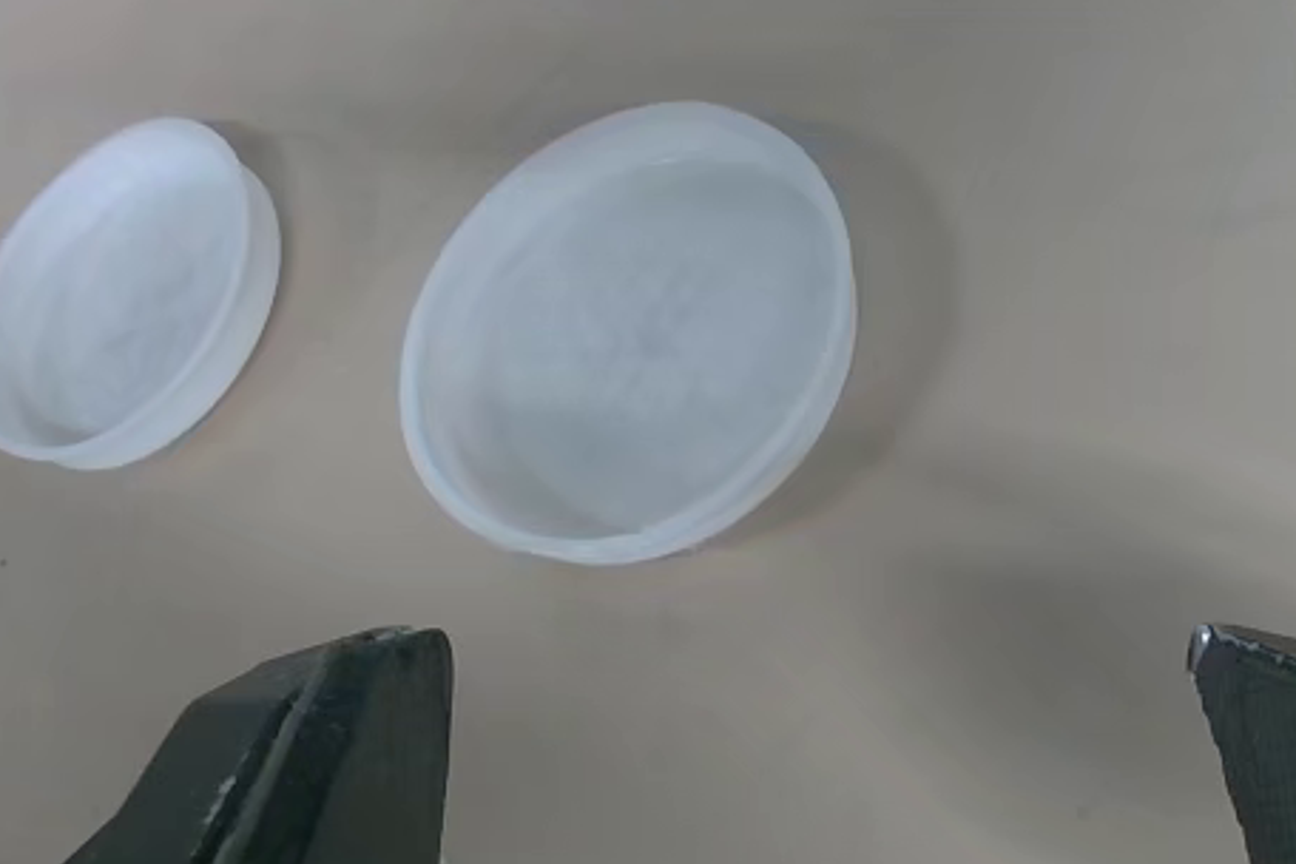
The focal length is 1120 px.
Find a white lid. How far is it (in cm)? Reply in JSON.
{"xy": [629, 345], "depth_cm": 14.7}
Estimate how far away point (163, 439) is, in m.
0.18
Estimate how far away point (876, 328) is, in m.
0.14
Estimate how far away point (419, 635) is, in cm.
9.2
